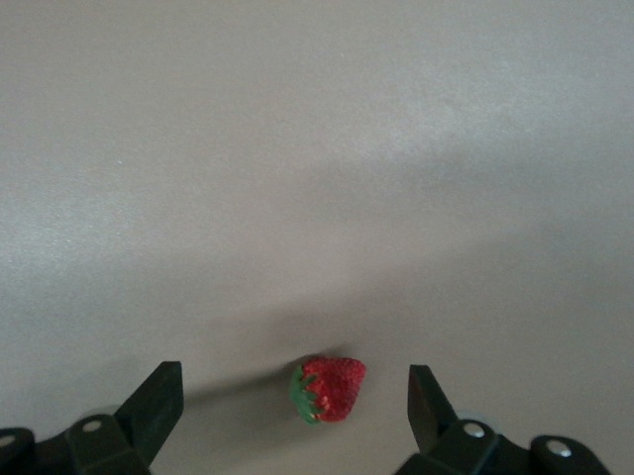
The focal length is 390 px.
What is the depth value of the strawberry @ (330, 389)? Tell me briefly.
178 mm or so.
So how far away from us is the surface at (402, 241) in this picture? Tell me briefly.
Depth: 196 mm.
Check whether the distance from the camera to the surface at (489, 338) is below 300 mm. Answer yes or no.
yes
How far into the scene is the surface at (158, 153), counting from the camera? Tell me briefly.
Depth: 180 mm.
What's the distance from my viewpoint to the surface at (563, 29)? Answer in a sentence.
It's about 196 mm away.
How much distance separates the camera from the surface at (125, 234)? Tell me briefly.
181 mm or so.
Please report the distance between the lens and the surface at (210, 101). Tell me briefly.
Looks like 180 mm.
